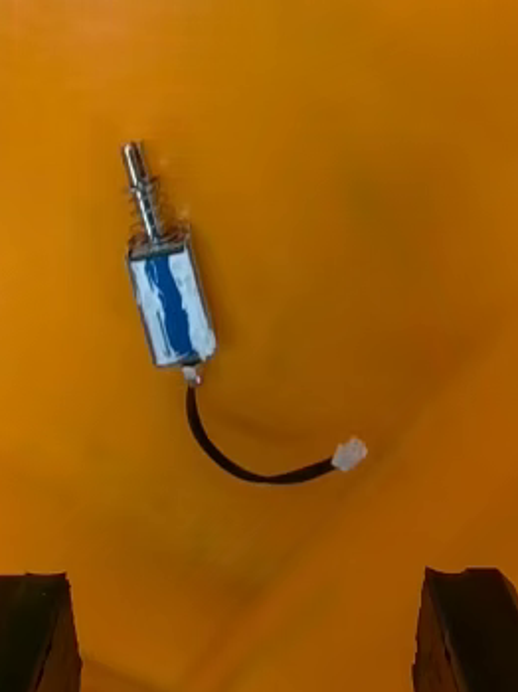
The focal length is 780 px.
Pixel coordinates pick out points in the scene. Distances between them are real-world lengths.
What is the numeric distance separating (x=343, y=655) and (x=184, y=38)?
15.4 centimetres

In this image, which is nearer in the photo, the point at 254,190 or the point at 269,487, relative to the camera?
the point at 254,190

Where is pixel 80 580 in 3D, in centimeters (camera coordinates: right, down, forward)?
(-5.3, 6.9, 24.2)

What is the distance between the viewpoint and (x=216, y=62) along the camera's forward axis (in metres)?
0.171

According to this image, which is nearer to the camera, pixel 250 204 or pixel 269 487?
pixel 250 204

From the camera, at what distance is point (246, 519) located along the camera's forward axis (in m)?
0.234

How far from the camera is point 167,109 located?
0.575ft

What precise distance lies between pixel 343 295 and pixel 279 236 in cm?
2.3

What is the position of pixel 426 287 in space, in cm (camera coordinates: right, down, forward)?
(4.3, -1.5, 20.1)

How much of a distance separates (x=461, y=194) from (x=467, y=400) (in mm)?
56

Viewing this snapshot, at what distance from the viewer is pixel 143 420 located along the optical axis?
0.216m

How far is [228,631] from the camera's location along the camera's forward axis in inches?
10.03

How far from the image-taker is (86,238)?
190 mm

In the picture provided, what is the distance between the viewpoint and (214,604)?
249mm

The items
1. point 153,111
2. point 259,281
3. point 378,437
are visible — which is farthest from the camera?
point 378,437

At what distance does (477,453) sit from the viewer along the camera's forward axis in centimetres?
19.7

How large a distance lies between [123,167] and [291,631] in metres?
0.136

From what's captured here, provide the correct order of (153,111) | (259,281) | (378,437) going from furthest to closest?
(378,437) → (259,281) → (153,111)

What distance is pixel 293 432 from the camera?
0.723 ft

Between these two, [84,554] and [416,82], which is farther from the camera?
[84,554]

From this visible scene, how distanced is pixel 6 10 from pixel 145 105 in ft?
0.121

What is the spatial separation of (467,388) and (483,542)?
4.5 centimetres

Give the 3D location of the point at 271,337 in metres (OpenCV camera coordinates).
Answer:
(0.003, -0.003, 0.206)
